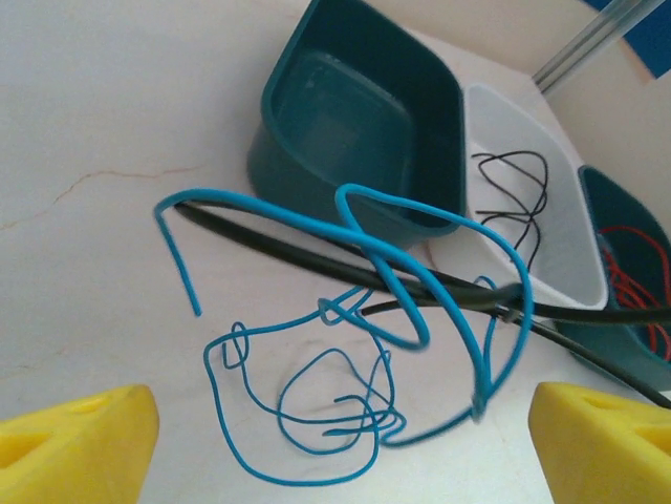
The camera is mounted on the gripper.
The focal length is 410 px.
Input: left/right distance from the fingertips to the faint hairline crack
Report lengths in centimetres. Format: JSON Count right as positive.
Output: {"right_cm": -16.9}
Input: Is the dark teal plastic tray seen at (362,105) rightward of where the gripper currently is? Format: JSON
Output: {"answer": true}
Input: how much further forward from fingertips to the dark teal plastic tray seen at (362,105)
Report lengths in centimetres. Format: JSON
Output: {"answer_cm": 36.6}
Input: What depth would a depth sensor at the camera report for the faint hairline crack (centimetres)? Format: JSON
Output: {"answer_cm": 20.5}
